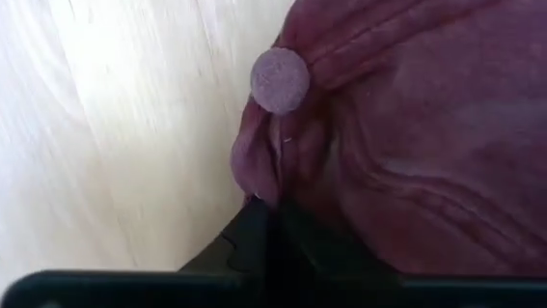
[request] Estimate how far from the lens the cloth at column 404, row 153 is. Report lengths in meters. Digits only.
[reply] 0.092
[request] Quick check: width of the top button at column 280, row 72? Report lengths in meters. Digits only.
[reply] 0.016
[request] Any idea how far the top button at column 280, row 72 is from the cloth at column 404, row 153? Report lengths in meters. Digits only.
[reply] 0.044
